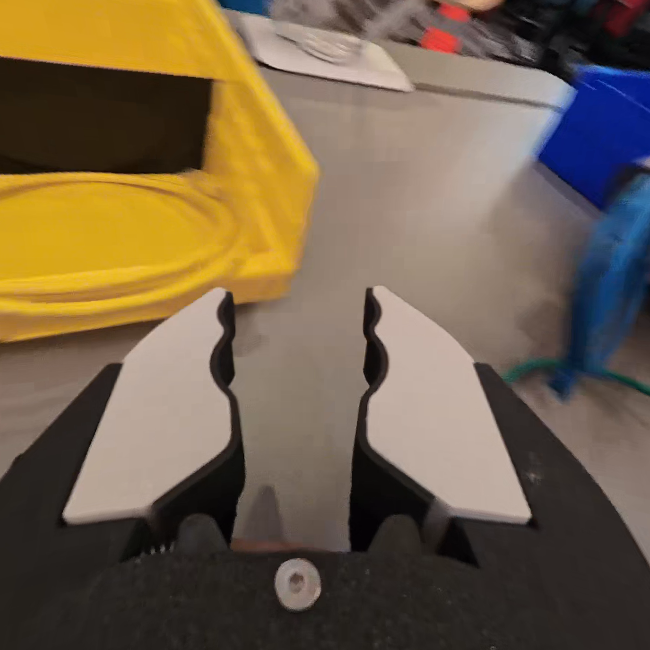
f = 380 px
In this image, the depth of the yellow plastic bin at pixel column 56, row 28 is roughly 0.288 meters.
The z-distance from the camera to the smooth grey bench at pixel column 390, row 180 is 0.393 meters.
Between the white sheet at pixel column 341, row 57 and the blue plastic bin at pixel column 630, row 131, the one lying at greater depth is the white sheet.
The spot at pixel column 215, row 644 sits 0.044 meters from the camera.
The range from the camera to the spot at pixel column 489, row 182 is 0.453 meters.
